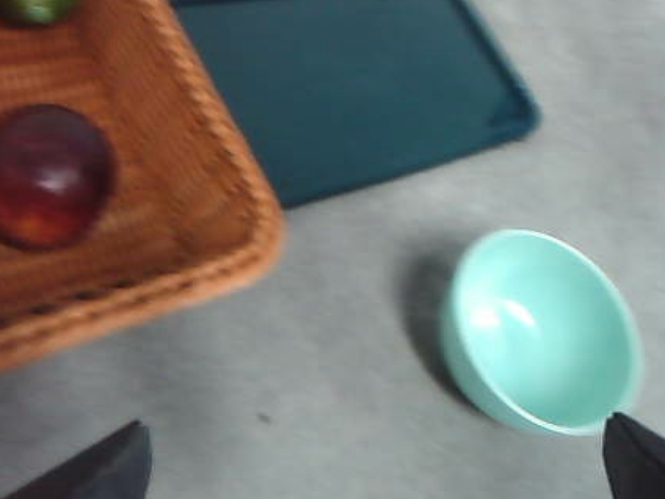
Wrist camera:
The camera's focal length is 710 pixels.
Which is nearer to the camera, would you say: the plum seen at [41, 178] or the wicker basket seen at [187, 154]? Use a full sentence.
When the plum seen at [41, 178] and the wicker basket seen at [187, 154] are compared by distance to the camera, the closer is the plum.

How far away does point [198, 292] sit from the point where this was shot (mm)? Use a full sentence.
In camera coordinates, point [198, 292] has a depth of 320mm.

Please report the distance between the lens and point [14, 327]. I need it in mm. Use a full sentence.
Along the camera's viewing axis, point [14, 327] is 284mm out.

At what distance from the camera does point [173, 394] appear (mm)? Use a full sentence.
The picture puts point [173, 394] at a depth of 357mm.

